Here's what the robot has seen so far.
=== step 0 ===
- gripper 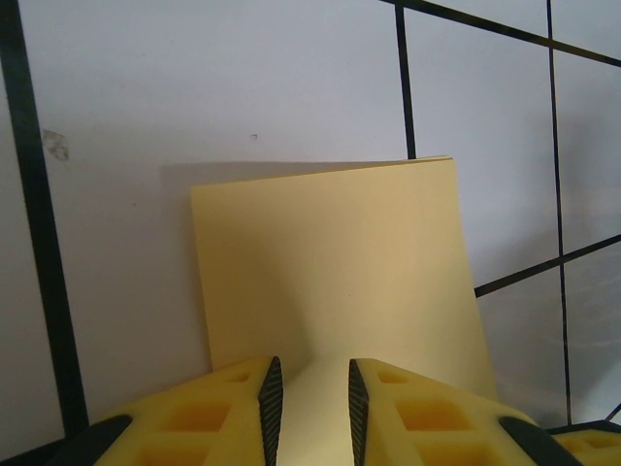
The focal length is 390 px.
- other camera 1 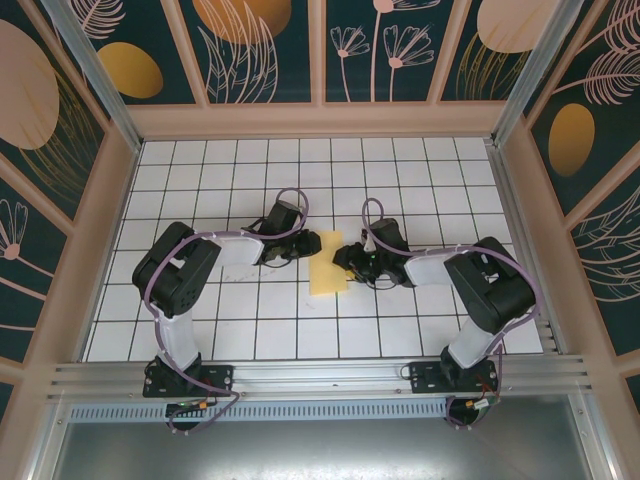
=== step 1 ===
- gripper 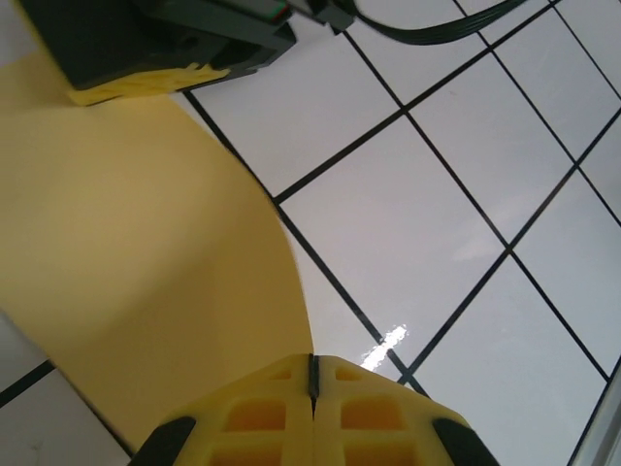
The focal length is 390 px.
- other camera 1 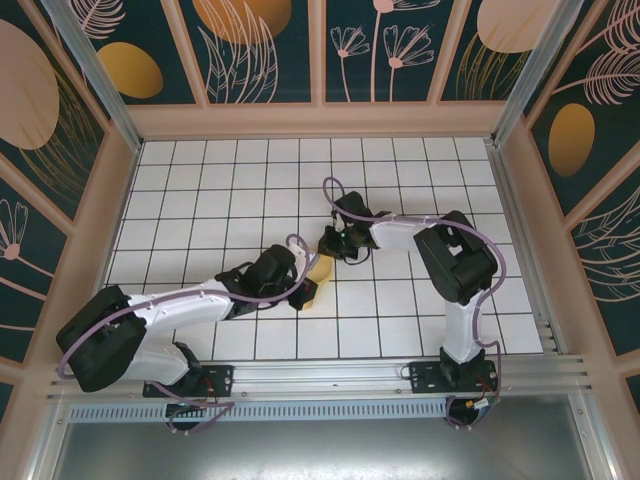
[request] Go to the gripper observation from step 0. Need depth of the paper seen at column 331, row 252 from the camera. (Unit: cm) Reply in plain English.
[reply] 10.4 centimeters or so.
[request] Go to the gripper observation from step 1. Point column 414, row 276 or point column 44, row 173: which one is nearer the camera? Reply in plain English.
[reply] It's point column 44, row 173.
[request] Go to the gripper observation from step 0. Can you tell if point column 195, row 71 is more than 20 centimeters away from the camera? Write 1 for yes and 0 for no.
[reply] 0
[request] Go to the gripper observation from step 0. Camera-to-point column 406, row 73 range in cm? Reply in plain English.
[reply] Looks like 12.0 centimeters.
